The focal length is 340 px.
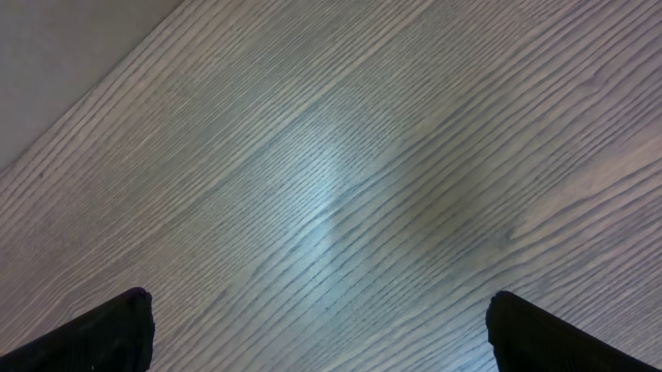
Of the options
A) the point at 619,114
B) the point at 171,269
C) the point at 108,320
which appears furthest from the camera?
the point at 171,269

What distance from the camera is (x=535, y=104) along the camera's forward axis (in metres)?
0.294

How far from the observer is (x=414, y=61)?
0.307 metres

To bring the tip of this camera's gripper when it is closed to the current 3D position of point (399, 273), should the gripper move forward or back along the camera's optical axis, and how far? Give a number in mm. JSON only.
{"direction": "forward", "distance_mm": 215}

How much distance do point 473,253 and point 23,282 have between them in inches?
18.49

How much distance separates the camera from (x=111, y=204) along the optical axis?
0.348m

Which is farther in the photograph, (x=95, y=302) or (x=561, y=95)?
(x=95, y=302)

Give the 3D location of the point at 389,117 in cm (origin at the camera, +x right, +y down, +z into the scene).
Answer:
(5.7, -6.2, 31.0)

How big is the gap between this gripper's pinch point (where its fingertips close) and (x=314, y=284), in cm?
23.4

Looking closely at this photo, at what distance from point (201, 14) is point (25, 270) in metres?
0.334

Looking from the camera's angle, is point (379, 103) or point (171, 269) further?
point (171, 269)

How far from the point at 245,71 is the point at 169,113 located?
9.0cm

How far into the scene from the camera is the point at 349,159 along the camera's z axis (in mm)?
315

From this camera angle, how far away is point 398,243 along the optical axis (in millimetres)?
310

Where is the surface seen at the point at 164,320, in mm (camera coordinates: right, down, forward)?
(-167, 140, 341)

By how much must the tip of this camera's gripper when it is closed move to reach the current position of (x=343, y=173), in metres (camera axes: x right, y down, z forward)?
(0.015, -0.046, 0.221)

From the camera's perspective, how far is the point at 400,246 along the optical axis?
1.017 feet

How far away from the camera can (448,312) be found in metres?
0.305

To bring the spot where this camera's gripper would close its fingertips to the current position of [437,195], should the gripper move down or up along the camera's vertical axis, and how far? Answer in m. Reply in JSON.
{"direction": "up", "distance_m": 0.025}

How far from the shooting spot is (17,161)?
0.363 meters

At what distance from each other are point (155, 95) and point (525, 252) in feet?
1.265

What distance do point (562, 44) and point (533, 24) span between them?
0.101 feet

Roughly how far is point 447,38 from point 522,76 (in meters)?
0.075

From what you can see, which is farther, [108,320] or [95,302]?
[95,302]

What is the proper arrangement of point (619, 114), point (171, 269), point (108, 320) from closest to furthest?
1. point (108, 320)
2. point (619, 114)
3. point (171, 269)

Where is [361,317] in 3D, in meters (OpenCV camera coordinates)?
(0.031, 0.125, 0.315)

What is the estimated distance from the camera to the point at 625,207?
0.285m
